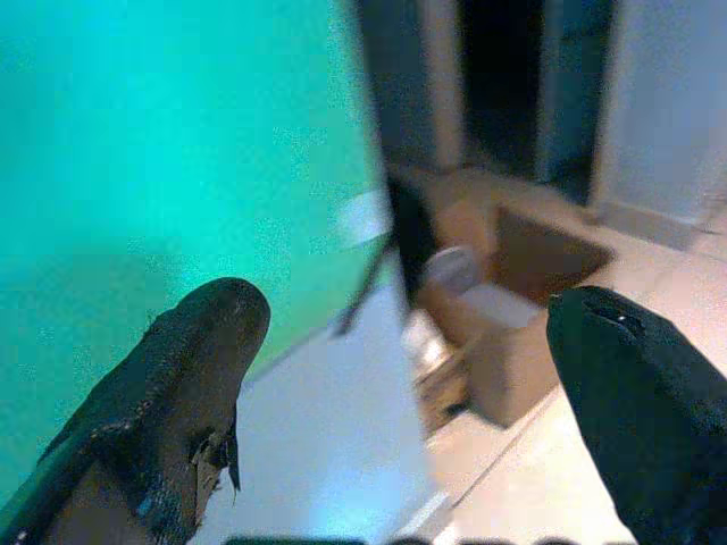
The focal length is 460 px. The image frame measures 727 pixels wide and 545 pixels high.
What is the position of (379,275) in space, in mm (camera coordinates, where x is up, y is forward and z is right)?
(-4, 451, 13)

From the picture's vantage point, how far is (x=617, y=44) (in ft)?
3.29

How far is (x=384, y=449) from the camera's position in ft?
2.00

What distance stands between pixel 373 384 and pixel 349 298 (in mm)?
146

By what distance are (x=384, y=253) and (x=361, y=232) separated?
0.142 ft

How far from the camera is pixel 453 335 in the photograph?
882mm

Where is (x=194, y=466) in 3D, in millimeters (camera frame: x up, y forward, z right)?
(-30, 71, -26)

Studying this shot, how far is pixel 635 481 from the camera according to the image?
7.3 cm

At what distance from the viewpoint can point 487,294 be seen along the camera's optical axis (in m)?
0.99

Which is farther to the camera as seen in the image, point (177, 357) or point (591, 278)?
point (591, 278)

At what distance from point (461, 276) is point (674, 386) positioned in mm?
951

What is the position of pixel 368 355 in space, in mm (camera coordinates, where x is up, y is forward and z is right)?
(-93, 507, 2)

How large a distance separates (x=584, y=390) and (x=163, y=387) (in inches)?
2.88

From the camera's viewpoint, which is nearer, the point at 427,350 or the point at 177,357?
the point at 177,357

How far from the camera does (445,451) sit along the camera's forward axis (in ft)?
2.98

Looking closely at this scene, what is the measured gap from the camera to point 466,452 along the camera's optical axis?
89.7cm

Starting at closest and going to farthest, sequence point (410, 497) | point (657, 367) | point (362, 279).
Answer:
point (657, 367)
point (362, 279)
point (410, 497)

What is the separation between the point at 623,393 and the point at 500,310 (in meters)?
0.91

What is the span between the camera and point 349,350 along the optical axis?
0.48 metres

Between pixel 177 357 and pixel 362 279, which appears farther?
pixel 362 279

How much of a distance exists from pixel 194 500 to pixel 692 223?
52.08 inches

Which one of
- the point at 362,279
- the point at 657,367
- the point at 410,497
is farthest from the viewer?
the point at 410,497

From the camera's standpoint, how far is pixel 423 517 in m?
0.76
